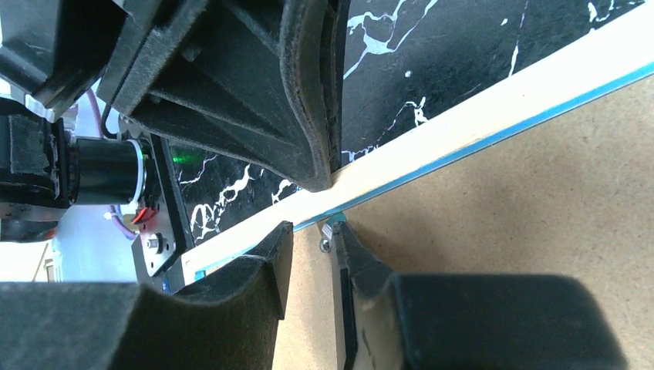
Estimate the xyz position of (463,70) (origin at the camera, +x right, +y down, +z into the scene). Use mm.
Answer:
(52, -45, 127)

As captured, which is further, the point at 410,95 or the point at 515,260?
the point at 410,95

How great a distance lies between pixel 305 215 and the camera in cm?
17.0

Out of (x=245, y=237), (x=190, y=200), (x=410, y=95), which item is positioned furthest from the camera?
(x=190, y=200)

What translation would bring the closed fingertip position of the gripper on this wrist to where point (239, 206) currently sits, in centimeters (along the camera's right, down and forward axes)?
(-5.2, -0.5, 7.7)

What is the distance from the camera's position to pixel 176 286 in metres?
0.294

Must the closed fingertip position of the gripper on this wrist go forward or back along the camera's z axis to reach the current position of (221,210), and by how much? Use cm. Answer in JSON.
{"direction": "forward", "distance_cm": 9.2}

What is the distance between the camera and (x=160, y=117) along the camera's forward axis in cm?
10.8

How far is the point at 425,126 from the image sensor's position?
128mm

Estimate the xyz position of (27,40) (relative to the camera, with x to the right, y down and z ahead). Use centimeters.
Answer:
(-6.4, -3.2, 7.1)

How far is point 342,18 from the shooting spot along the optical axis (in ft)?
0.316

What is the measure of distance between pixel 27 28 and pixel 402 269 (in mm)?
133

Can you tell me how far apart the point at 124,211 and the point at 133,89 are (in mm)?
333

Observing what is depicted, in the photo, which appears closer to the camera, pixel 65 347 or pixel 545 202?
pixel 65 347

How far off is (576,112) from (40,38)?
138 mm

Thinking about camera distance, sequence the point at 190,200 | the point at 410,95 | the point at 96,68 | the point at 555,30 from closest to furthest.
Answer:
the point at 96,68 → the point at 555,30 → the point at 410,95 → the point at 190,200

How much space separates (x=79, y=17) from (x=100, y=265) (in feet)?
1.566

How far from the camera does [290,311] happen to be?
183 mm

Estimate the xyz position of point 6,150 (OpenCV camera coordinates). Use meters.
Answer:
(-0.220, -0.026, 0.227)

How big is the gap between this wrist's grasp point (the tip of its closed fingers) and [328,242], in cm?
1.9

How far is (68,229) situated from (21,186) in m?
0.443

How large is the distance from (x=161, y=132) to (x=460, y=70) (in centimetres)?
11.0

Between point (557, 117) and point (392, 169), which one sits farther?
point (392, 169)

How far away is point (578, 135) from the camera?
9.9cm

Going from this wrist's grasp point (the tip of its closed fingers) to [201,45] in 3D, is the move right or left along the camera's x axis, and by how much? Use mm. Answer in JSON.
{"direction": "left", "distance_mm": 25}

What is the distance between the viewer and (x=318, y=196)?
16.2 cm

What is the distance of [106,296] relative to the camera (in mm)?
33
